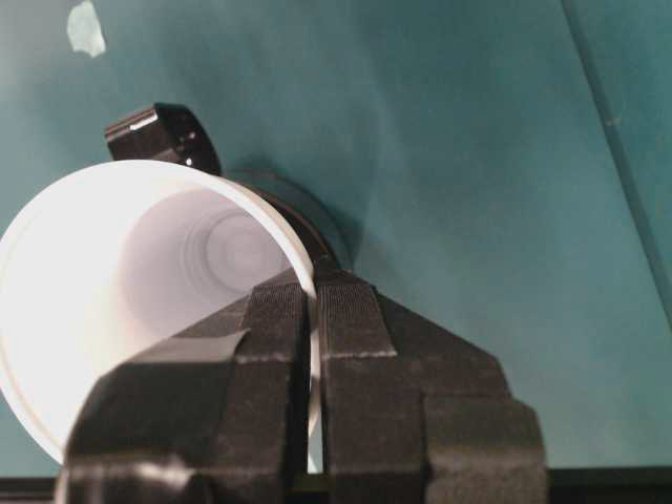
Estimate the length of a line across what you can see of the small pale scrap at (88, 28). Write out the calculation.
Actual size ≈ 1.3 cm
Edges: (68, 36), (100, 25)
Size in pixels = √((100 − 68)² + (36 − 25)²) = 34 px
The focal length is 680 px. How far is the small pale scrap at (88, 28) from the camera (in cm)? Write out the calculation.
Depth = focal length × actual size ÷ size in pixels = 680 × 1.3 ÷ 34 = 26.0 cm
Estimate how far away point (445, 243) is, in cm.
25.8
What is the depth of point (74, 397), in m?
0.166
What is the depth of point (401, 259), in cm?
26.0
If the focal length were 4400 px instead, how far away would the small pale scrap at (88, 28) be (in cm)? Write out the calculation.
Depth = focal length × actual size ÷ size in pixels = 4400 × 1.3 ÷ 34 = 168.2 cm
